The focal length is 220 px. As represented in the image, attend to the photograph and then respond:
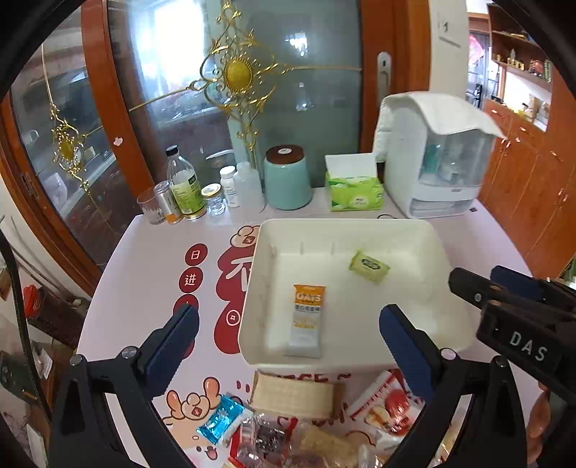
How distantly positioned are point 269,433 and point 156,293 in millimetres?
337

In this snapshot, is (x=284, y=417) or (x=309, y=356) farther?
(x=309, y=356)

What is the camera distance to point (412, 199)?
417mm

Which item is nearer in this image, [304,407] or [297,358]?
[304,407]

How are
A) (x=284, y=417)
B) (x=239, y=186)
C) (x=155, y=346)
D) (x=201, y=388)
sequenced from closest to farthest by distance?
(x=155, y=346), (x=284, y=417), (x=201, y=388), (x=239, y=186)

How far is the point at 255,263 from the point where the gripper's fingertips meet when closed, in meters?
0.20

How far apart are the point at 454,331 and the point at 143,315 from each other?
0.54m

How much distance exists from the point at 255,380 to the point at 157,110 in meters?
0.60

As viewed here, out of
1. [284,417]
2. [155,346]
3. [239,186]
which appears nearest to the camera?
[155,346]

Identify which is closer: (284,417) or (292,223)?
(284,417)

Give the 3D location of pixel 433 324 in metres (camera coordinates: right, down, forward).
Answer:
(0.244, 0.133, 0.289)

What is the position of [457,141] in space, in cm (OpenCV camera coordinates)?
(36.2, -21.7, 32.6)

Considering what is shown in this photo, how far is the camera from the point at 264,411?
23.6 centimetres

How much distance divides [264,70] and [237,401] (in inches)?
24.39

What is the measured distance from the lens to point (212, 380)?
27.5 centimetres

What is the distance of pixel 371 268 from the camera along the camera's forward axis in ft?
1.22

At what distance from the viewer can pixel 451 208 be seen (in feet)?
1.46

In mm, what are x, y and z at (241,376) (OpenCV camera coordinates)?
(-67, 195, 280)

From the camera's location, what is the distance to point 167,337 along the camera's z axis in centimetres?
7.6

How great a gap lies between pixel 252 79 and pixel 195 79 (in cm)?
13.4

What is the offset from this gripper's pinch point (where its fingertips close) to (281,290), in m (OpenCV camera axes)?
(-0.008, 0.046, 0.249)

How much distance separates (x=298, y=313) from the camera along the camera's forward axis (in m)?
0.33

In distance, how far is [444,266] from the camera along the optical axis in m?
0.29

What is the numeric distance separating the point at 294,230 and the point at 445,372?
345 millimetres

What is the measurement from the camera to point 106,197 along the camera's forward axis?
3.721 ft

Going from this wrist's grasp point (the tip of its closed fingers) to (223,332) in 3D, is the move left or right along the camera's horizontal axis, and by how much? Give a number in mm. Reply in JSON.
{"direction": "left", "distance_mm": 103}

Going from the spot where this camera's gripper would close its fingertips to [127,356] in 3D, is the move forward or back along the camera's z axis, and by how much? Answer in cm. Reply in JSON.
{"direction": "back", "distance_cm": 7.1}
